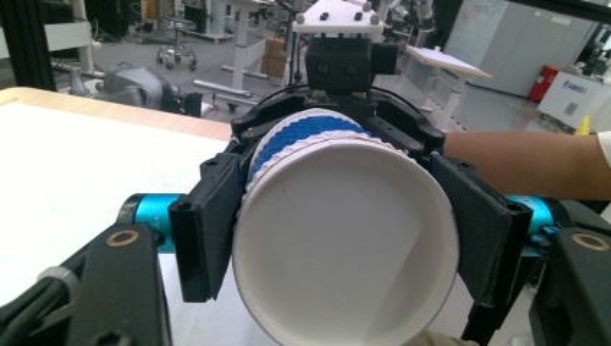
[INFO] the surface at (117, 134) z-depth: 0.44 m
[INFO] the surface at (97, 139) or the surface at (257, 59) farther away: the surface at (257, 59)
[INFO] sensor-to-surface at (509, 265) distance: 0.07 m
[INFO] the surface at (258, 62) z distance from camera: 3.37 m
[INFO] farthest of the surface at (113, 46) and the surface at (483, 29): the surface at (483, 29)
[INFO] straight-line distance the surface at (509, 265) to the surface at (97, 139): 0.48 m
